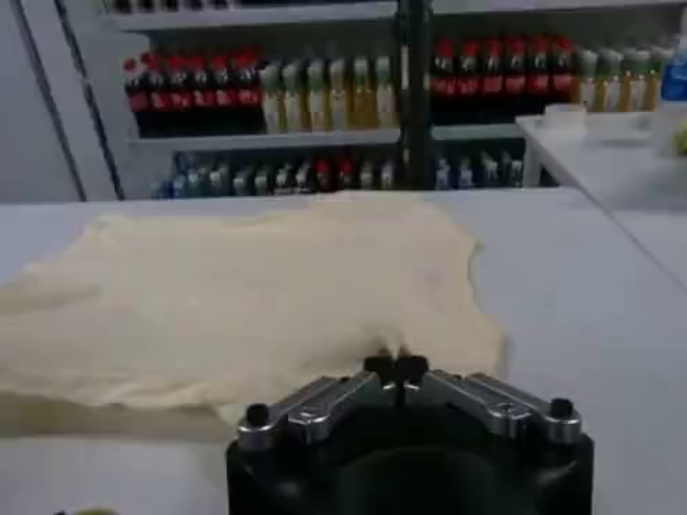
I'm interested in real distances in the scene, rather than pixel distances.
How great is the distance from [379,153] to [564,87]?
0.636 meters

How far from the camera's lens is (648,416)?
0.321 m

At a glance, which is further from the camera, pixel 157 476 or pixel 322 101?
pixel 322 101

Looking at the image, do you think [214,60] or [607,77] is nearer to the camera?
[607,77]

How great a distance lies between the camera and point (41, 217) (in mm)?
797

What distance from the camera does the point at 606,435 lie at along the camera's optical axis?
310mm

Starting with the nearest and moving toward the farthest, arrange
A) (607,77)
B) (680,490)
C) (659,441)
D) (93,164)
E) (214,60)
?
(680,490) → (659,441) → (607,77) → (214,60) → (93,164)

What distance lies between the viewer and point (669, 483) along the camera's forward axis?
0.896 ft

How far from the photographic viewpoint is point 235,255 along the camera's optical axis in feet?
2.015

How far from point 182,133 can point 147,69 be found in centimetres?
21.4

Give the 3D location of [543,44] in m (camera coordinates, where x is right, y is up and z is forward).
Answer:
(0.605, 0.644, 1.357)

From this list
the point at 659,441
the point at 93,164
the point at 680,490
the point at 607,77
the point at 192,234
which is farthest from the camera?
the point at 93,164

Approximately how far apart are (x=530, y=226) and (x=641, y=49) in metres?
1.134

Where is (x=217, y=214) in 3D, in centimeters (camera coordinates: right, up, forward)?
(-19.4, 6.6, 74.1)

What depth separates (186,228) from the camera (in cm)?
70.7

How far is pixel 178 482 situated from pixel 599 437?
0.294 metres

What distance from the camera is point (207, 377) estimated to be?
1.336 ft

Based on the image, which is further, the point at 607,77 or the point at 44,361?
the point at 607,77

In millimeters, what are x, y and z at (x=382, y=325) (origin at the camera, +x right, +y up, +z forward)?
(39, -66, 449)

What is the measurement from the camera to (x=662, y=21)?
1502 millimetres

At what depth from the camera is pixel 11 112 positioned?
7.117ft

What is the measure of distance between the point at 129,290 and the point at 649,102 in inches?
59.03

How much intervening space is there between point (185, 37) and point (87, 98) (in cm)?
45.3
